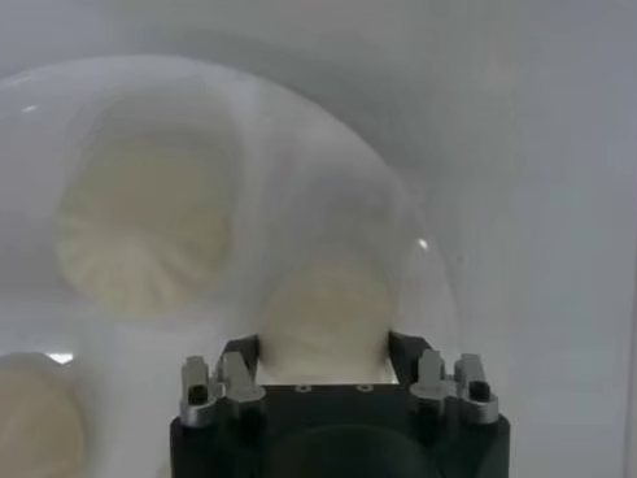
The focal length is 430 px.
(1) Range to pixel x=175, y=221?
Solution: 20.4 centimetres
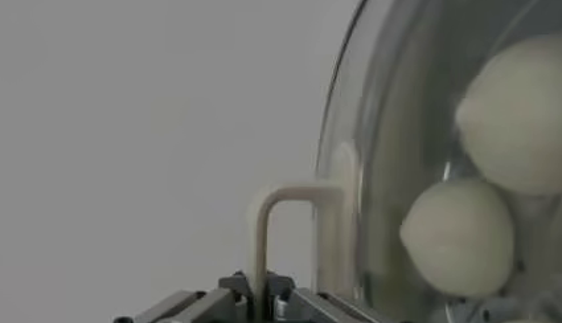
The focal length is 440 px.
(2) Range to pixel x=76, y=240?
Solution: 47.3 centimetres
